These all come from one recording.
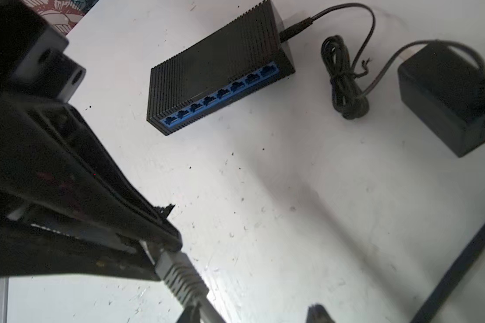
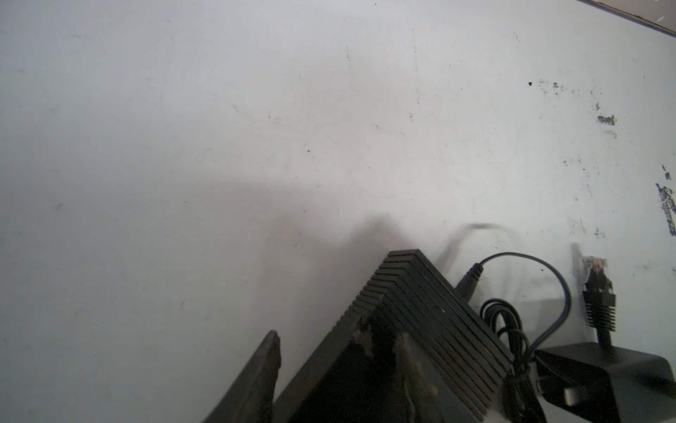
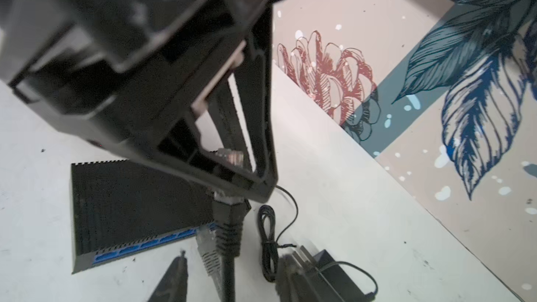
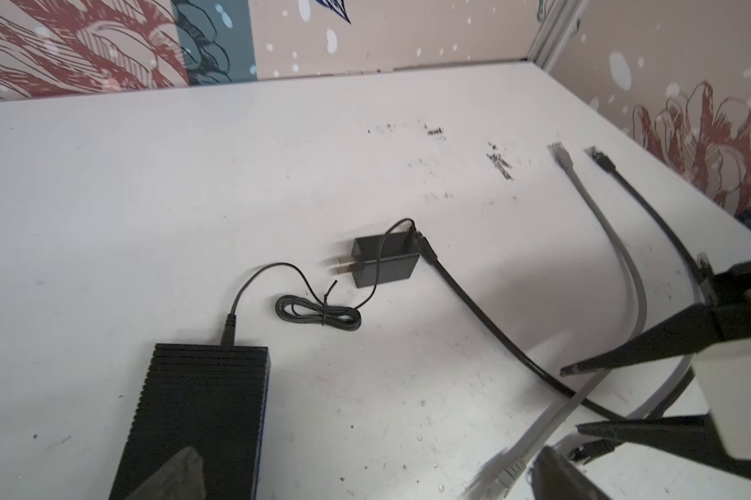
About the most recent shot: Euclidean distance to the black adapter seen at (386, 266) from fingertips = 18.3 centimetres
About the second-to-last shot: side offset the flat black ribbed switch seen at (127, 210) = 7.7 centimetres left
